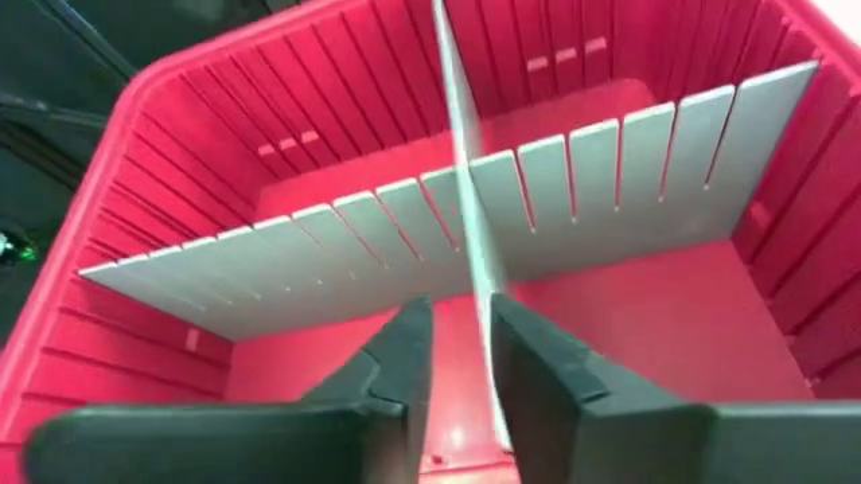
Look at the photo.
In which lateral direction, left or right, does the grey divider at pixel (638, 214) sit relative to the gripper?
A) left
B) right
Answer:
B
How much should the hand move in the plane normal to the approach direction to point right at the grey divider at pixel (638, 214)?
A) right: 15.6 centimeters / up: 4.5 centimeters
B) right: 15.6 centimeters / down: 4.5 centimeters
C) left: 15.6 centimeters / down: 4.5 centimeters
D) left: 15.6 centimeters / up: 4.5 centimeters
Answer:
B
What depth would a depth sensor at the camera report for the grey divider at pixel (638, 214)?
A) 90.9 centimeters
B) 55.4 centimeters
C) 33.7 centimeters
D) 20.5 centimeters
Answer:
C
